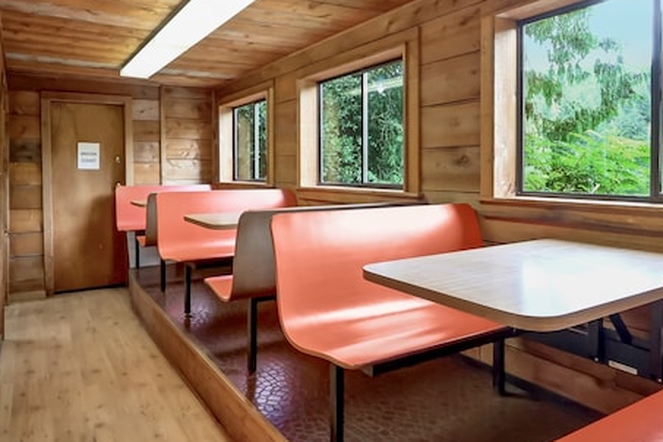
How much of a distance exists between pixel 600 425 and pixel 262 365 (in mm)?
1514

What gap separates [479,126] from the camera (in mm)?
2412

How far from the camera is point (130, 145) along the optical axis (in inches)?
184

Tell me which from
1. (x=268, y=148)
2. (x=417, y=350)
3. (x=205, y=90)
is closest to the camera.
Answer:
(x=417, y=350)

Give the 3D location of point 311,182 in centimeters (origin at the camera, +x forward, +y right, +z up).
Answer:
(376, -17, 31)

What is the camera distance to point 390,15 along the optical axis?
2859 mm

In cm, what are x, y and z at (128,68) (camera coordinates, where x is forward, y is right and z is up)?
(380, -171, 128)

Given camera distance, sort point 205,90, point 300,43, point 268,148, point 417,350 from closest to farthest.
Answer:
1. point 417,350
2. point 300,43
3. point 268,148
4. point 205,90

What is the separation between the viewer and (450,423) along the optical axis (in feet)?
6.25

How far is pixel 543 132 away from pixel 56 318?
3.75 metres

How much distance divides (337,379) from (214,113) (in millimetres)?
4067

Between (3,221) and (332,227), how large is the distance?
9.82 feet

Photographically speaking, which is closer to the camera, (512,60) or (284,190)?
(512,60)

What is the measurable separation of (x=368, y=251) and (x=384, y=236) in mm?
111

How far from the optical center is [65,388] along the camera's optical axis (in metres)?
2.57

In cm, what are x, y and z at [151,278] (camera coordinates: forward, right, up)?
(403, -155, -49)

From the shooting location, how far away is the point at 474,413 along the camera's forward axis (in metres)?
1.99

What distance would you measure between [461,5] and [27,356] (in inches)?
131

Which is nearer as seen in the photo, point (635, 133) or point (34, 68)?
point (635, 133)

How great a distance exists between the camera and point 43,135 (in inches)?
167

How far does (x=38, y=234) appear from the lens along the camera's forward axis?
14.2 ft

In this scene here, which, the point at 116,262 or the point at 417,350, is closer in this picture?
the point at 417,350

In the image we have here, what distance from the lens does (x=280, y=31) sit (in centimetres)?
319
